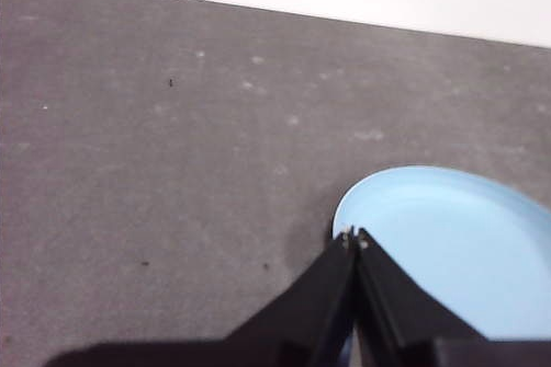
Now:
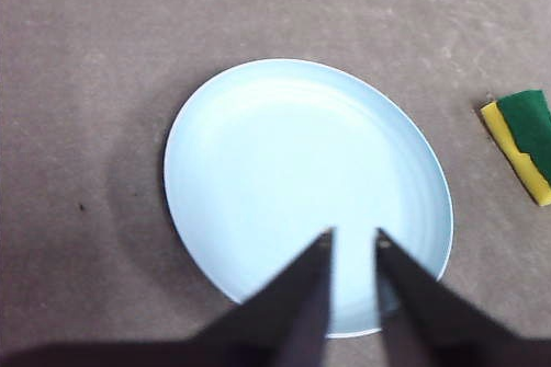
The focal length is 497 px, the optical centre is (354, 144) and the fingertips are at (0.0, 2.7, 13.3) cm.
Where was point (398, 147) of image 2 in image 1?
[547, 243]
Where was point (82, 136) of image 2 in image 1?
[269, 218]
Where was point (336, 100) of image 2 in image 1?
[478, 203]
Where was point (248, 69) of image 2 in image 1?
[398, 173]
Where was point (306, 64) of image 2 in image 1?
[445, 171]
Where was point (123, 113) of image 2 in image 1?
[300, 205]
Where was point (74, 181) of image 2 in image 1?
[261, 247]
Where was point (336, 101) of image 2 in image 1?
[478, 204]
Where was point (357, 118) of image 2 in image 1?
[501, 219]
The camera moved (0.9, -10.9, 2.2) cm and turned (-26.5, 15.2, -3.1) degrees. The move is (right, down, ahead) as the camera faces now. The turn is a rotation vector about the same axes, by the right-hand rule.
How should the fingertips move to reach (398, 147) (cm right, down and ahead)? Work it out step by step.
In image 1: (547, 243)
Lens distortion: small
Corrected for the turn = (547, 243) rotated by (26.5, -15.2, 3.1) degrees = (407, 15)
Shift in y = 15 - 147 = -132 px
Pixels from centre = 15 - 144 = -129 px
Depth = (focal length × move down - pixels from centre × move ahead) / shift = (497 × (-10.9) - (-129) × 2.2) / (-132) = (-5417.3 - (-283.8)) / (-132) = -5133.5 / (-132) = 38.9 cm
Right of the camera = (x - centre x) × depth / focal length = (398 - 354) × 38.9 / 497 = 3.4 cm
Down from the camera = (y - centre y) × depth / focal length = (147 - 144) × 38.9 / 497 = 0.2 cm
From the fingertips = (right, down, depth) - fingertips = (3.4, 0.2, 38.9) - (0.0, 2.7, 13.3) = (3.4, -2.5, 25.6) cm
Between the fingers? no
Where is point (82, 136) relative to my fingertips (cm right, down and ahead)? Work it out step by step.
In image 1: (269, 218)
Lens distortion: small
Corrected for the turn = (269, 218) rotated by (26.5, -15.2, 3.1) degrees = (116, -33)
Shift in y = -33 - 136 = -169 px
Pixels from centre = -33 - 144 = -177 px
Depth = (focal length × move down - pixels from centre × move ahead) / shift = (497 × (-10.9) - (-177) × 2.2) / (-169) = (-5417.3 - (-389.4)) / (-169) = -5027.9 / (-169) = 29.8 cm
Right of the camera ≈ -16.1 cm
Down from the camera ≈ -0.5 cm
From the fingertips = (right, down, depth) - fingertips = (-16.1, -0.5, 29.8) - (0.0, 2.7, 13.3) = (-16.1, -3.2, 16.5) cm
Between the fingers? no
